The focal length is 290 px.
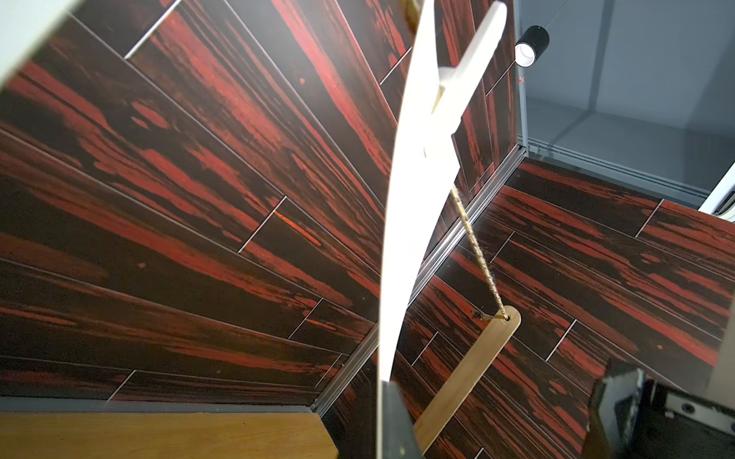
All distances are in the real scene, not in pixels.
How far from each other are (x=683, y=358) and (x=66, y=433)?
0.968 metres

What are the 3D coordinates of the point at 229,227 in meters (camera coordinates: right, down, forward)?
(-0.198, -0.002, 0.418)

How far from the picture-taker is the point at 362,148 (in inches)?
19.51

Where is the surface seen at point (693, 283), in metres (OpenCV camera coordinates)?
(0.648, 0.101, 0.558)

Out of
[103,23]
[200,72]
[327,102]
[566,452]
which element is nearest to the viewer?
[103,23]

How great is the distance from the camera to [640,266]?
60.9 cm

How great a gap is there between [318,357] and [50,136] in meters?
0.604

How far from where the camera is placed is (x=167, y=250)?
1.252 ft

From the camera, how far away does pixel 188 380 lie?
504 mm

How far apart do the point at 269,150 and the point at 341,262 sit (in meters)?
0.272

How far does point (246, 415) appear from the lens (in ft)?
1.905

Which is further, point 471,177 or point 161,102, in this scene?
point 471,177

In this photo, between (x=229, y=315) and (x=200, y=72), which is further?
(x=229, y=315)

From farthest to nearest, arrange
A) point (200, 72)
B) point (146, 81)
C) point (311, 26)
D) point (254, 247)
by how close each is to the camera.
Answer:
1. point (254, 247)
2. point (311, 26)
3. point (200, 72)
4. point (146, 81)

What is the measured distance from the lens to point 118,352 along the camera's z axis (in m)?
0.408

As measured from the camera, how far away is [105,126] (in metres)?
0.292

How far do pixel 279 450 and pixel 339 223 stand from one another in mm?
436

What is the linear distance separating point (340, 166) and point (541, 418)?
619mm

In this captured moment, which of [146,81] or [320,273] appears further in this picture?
[320,273]

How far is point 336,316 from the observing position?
26.77 inches

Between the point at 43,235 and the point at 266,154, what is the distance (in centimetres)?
24.0

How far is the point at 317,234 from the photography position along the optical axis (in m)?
0.526

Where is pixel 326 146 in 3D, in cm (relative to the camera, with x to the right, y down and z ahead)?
(-6.3, -11.9, 45.2)
